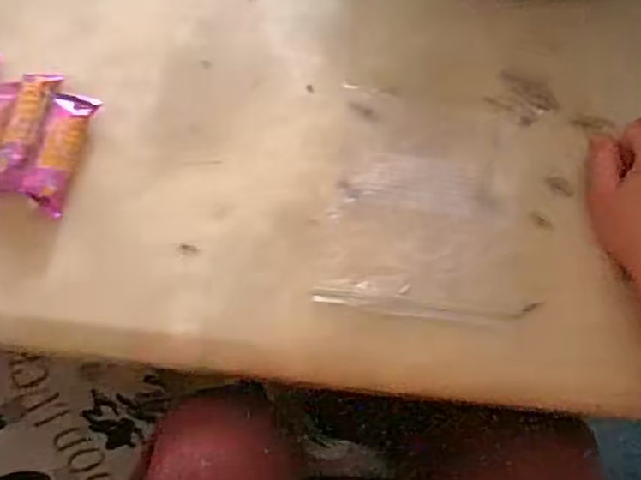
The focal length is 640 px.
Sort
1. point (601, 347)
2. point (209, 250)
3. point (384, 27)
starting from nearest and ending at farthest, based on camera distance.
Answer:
1. point (601, 347)
2. point (209, 250)
3. point (384, 27)

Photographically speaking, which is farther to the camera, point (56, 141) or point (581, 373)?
point (56, 141)

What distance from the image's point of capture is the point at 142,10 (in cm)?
47.1

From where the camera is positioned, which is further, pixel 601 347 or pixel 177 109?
pixel 177 109

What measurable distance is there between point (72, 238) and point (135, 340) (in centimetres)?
8.6

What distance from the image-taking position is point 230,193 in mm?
446

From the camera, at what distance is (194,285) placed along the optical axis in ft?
1.405

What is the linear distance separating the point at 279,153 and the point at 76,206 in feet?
0.475

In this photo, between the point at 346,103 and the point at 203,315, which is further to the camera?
the point at 346,103

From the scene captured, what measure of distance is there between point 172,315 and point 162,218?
7.0 cm

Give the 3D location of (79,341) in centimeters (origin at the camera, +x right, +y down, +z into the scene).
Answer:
(-15.6, 6.6, 41.3)

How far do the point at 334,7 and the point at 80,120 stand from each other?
0.667 feet

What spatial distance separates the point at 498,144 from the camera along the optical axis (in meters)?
0.453

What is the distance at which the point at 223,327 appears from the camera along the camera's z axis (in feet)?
1.363

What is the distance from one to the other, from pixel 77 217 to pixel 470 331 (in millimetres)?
276

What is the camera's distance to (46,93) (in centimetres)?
44.9

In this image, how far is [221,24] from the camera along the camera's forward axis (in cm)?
47.7

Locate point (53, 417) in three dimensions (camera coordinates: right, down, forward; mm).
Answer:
(-279, 186, 668)

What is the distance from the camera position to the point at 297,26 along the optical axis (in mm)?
477

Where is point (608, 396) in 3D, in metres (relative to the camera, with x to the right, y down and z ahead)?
(0.173, 0.094, 0.383)

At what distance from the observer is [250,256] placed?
1.416 feet

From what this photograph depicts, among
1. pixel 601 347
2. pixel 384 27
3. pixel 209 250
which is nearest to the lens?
pixel 601 347

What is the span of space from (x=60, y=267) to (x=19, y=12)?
188 mm
